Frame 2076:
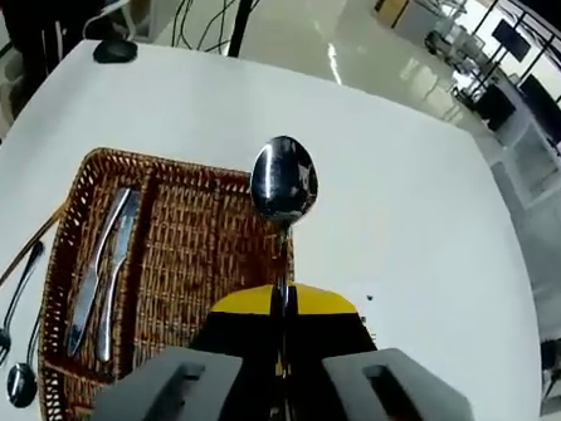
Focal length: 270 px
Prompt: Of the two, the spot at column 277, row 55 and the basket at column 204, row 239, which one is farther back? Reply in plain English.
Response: The spot at column 277, row 55 lies farther out.

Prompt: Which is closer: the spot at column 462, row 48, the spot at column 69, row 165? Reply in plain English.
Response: the spot at column 69, row 165

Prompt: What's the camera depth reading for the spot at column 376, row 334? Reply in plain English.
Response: That's 0.31m.

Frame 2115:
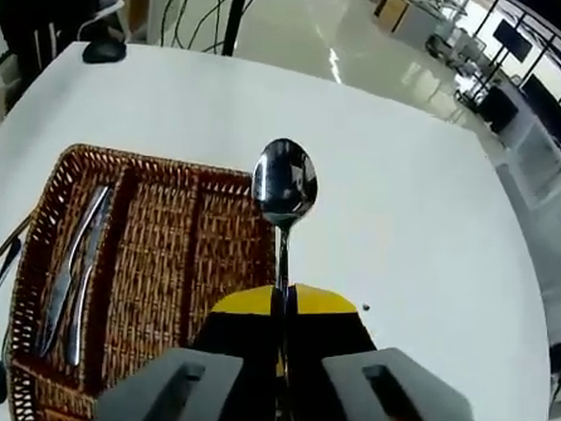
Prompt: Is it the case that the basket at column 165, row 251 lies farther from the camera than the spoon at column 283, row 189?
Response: Yes.

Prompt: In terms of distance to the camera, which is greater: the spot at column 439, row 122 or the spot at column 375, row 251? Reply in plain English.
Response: The spot at column 439, row 122 is further away.

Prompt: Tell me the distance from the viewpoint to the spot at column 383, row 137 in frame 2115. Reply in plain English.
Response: It's roughly 0.48m from the lens.

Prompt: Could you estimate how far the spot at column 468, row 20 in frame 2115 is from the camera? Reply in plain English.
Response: Around 3.35m.

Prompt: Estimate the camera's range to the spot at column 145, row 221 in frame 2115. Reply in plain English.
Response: The spot at column 145, row 221 in frame 2115 sits about 0.27m away.

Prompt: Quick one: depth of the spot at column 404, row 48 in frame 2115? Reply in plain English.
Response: Approximately 3.59m.

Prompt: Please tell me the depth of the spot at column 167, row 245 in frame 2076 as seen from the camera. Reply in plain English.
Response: It's roughly 0.28m from the lens.

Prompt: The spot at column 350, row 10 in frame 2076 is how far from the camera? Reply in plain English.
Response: It's roughly 3.56m from the lens.

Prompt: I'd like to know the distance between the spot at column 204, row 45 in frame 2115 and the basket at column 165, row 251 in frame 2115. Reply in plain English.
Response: The distance is about 2.26m.

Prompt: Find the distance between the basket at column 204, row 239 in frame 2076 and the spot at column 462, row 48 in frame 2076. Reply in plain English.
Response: Around 6.11m, point to point.

